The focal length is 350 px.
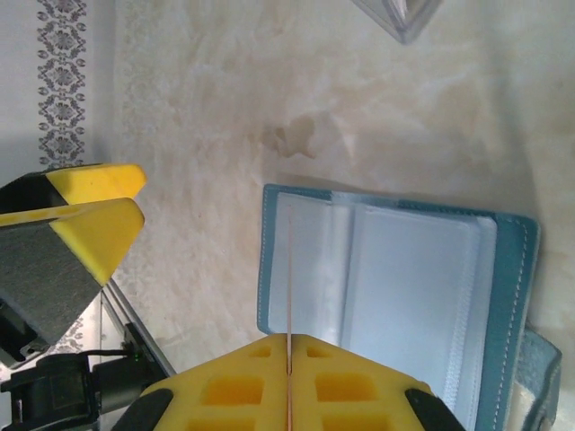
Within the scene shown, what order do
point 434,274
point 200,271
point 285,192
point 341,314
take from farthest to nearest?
point 200,271, point 285,192, point 341,314, point 434,274

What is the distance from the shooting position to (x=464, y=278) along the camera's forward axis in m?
0.139

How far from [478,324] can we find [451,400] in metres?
0.037

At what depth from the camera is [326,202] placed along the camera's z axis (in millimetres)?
196

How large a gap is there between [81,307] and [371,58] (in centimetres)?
18.3

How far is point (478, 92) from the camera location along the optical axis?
141 millimetres

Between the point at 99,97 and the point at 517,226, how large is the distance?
2.371ft

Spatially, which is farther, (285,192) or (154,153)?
(154,153)

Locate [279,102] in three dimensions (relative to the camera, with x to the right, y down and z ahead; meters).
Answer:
(-0.005, -0.080, 0.243)

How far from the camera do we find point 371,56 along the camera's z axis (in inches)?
7.16

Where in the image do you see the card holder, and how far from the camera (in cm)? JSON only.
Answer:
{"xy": [395, 297], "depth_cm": 16.3}

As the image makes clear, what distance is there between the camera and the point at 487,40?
138mm

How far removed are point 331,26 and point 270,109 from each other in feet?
0.231

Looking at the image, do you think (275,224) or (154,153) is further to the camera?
(154,153)

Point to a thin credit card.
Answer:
(289,268)

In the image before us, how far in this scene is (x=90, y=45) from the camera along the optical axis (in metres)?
0.629

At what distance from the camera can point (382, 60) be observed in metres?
0.177

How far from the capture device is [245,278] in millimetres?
285

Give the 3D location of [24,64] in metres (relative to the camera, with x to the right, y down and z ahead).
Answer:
(-0.436, -0.258, 0.580)
